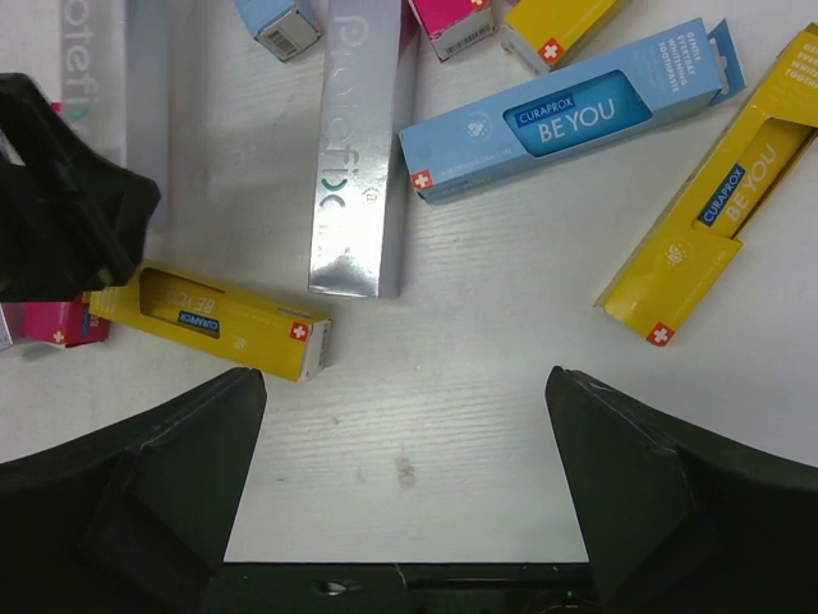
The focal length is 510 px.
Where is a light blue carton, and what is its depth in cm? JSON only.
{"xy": [655, 82], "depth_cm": 24.2}
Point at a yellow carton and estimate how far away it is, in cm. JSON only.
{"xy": [688, 248], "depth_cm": 23.8}
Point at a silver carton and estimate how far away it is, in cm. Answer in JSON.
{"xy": [362, 188], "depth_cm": 27.5}
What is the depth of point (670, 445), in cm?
8.5
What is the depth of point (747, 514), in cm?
6.3
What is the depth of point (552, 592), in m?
0.283
